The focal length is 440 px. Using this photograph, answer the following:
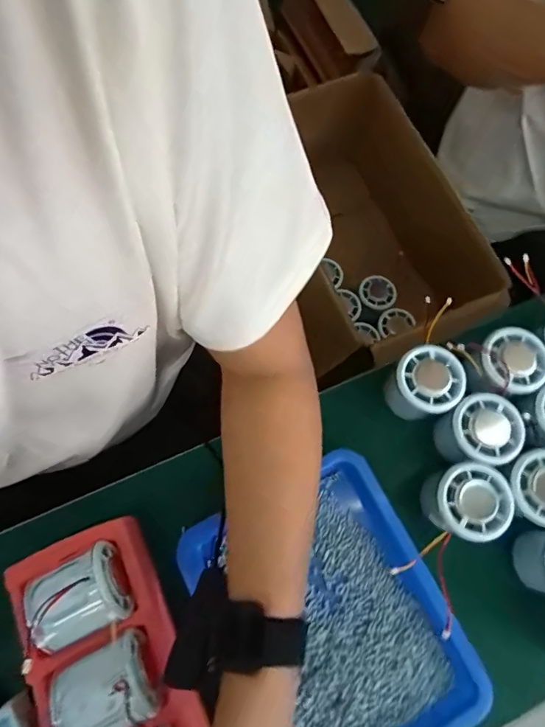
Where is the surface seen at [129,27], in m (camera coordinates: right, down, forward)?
(-0.039, -0.090, 0.119)

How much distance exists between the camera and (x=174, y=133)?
0.486 feet

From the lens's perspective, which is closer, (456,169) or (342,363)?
(342,363)

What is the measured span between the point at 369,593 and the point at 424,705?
85 millimetres

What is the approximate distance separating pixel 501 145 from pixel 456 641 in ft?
1.99

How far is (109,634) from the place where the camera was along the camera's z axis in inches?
12.52

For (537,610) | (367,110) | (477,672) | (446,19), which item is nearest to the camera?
(477,672)

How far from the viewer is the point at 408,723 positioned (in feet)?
1.10

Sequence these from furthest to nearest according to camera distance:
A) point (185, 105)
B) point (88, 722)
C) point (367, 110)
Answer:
point (367, 110) > point (88, 722) > point (185, 105)

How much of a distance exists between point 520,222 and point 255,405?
55.5 centimetres

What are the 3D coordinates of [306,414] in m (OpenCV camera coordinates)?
(0.024, 0.035, 0.309)

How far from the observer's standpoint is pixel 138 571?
0.34 meters

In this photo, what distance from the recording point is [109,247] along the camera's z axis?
0.16 metres

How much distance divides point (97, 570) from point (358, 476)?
0.701 feet

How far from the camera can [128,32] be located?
0.12 meters

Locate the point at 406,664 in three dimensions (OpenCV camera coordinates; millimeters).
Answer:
(106, 237, 348)

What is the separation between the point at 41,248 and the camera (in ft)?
0.50

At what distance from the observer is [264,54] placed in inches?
6.52

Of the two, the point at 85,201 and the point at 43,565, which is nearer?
the point at 85,201

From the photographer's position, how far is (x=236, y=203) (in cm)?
18.9

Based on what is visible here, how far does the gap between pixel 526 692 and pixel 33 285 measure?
44.2 centimetres

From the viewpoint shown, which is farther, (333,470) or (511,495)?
(333,470)

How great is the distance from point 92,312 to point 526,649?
41.4 centimetres
